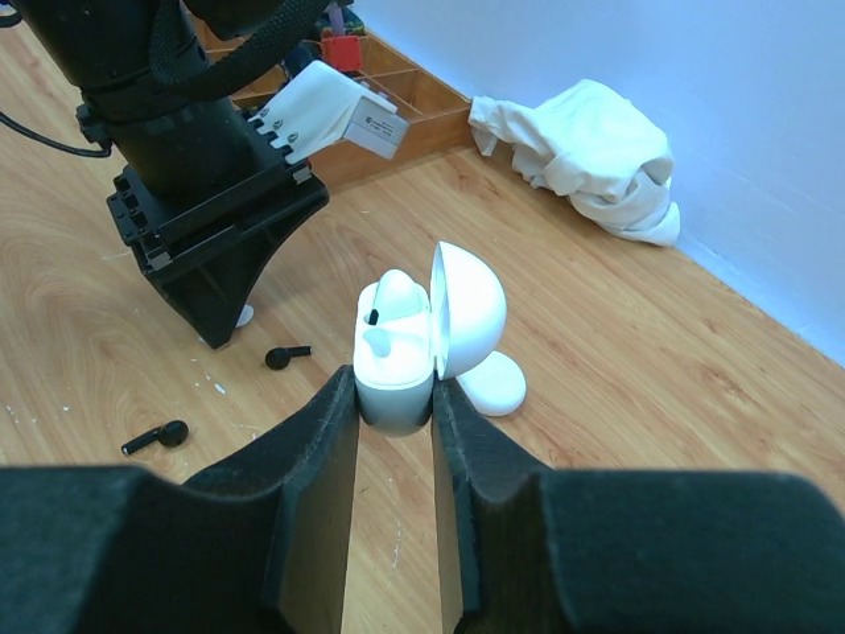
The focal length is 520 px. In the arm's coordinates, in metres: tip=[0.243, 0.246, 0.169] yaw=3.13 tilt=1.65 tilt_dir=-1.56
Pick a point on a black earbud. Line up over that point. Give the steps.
Black earbud: at (172, 435)
Going straight down, the gripper lands at: (396, 381)
Error right in the picture: about -0.087 m
Error up in the picture: about 0.056 m (measured in the arm's xy plane; from this camera angle, the point appears below the landing spot)
Picture right, in the arm's axes = (cos(yaw), sin(yaw)) = (cos(3.13), sin(3.13)) = (-1.000, 0.012)
Picture up, in the arm's axes = (-sin(yaw), cos(yaw)) = (-0.012, -1.000)
Move = error right * picture right + error up * picture up = -0.087 * (-1.000, 0.012) + 0.056 * (-0.012, -1.000) = (0.086, -0.057) m
New position = tip + move = (0.243, 0.246) + (0.086, -0.057) = (0.329, 0.189) m
Distance to move = sqrt(0.086^2 + (-0.057)^2) = 0.103 m
Already lined up (within 0.02 m)? 0.103 >= 0.02, so no
